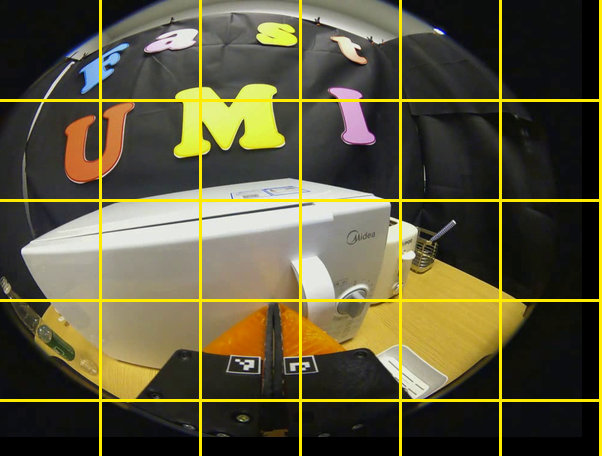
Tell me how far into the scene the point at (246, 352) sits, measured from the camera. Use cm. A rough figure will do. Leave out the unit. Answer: 8
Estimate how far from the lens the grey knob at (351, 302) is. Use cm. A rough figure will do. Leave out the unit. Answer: 17
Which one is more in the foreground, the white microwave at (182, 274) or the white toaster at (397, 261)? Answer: white microwave
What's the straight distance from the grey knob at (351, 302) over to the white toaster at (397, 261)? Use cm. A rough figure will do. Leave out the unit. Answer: 16
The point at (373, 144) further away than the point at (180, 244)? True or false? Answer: True.
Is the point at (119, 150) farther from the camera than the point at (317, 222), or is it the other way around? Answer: point at (119, 150)
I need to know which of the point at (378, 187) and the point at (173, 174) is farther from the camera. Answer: point at (378, 187)
